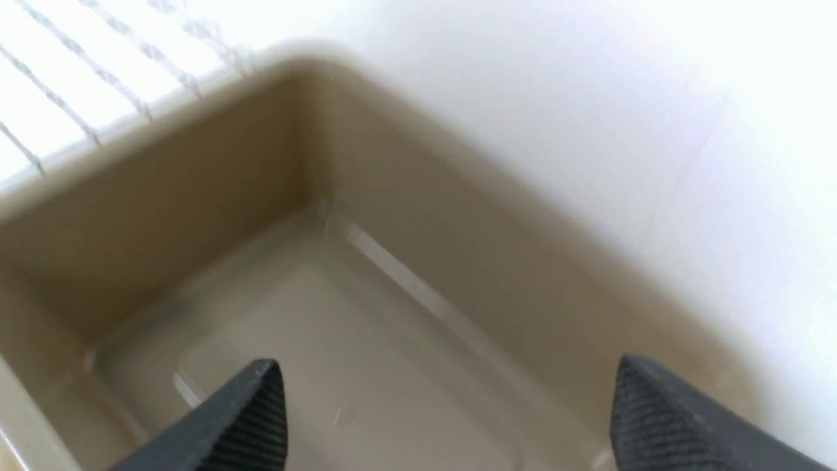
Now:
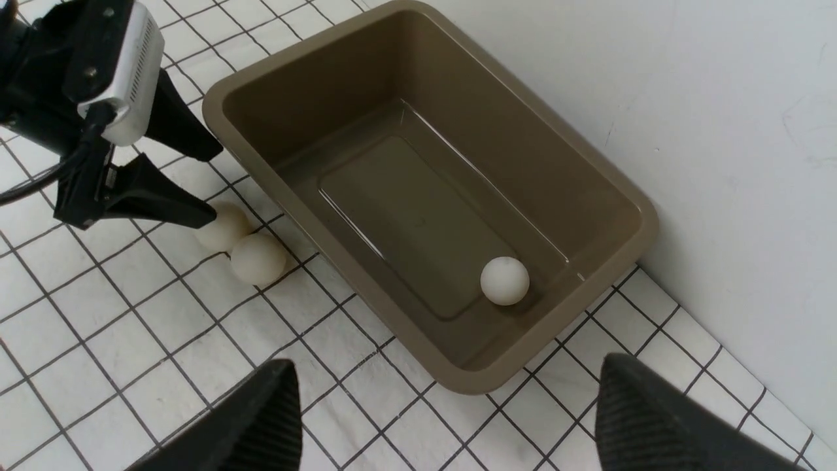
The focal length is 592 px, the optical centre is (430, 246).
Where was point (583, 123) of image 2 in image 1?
[596, 220]
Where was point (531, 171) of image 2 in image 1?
[522, 304]
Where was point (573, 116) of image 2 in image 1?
[577, 210]
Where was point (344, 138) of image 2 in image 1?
[229, 277]
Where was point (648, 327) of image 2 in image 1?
out of view
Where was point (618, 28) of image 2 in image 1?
[640, 56]
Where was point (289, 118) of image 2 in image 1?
[118, 259]
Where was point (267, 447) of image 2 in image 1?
on the gripper
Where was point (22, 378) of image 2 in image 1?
out of view
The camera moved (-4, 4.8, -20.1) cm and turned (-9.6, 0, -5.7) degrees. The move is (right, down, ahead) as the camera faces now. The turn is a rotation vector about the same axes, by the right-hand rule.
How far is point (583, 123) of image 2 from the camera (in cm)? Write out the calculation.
In image 1: (596, 220)
Lens distortion: small
Corrected for the turn = (596, 220) rotated by (9.6, 0, 5.7) degrees = (606, 136)
Parallax in x = 606 - 583 = 23 px
Pixels from centre = 606 - 430 = 176 px
Depth = (focal length · move right - pixels from centre · move ahead) / parallax = (592 · (-4) - 176 · (-20.1)) / 23 = (-2368 - (-3537.6)) / 23 = 1169.6 / 23 = 50.9 cm
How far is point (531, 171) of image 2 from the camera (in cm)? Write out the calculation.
In image 1: (522, 304)
Lens distortion: small
Corrected for the turn = (522, 304) rotated by (9.6, 0, 5.7) degrees = (520, 214)
Parallax in y = 214 - 171 = 43 px
Pixels from centre = 214 - 246 = -32 px
Depth = (focal length · move down - pixels from centre · move ahead) / parallax = (592 · 4.8 - (-32) · (-20.1)) / 43 = (2841.6 - 643.2) / 43 = 2198.4 / 43 = 51.1 cm
